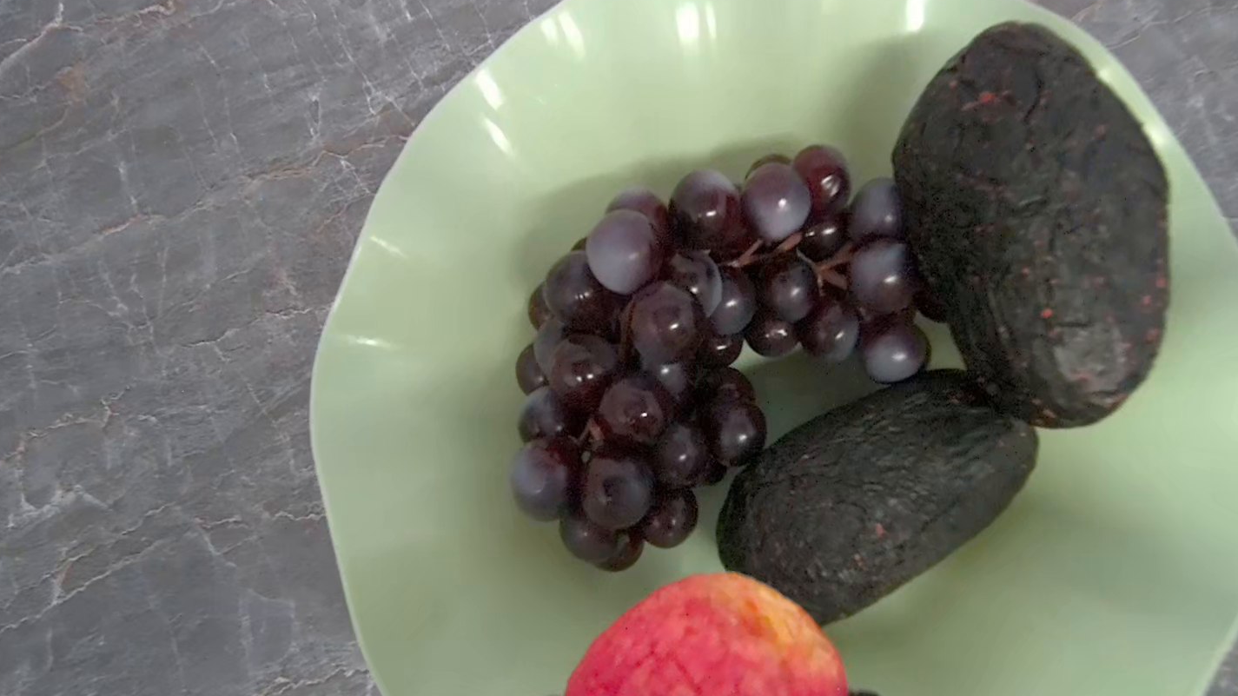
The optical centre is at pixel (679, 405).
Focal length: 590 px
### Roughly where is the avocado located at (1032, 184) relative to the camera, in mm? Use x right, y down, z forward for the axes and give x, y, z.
(72, -43, 122)

